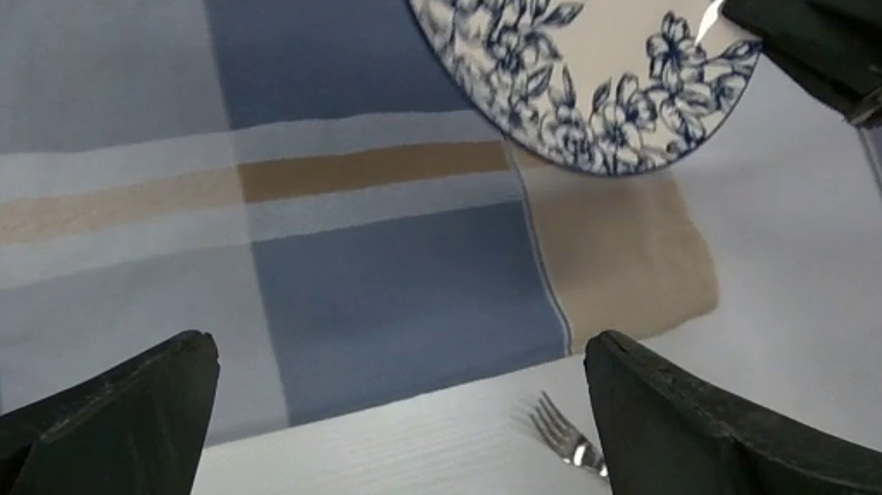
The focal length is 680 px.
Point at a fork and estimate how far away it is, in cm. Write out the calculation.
Position in the image: (558, 433)
Edge pixels: (536, 407), (598, 475)
Size in pixels = √((598 − 536)² + (475 − 407)²) = 92 px
Actual size ≈ 6.5 cm
Distance = focal length × actual size / size in pixels = 680 × 6.5 / 92 = 48.0 cm
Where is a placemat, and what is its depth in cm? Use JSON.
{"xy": [190, 119], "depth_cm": 44.1}
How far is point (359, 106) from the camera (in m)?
0.487
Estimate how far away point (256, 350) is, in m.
0.419
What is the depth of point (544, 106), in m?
0.271
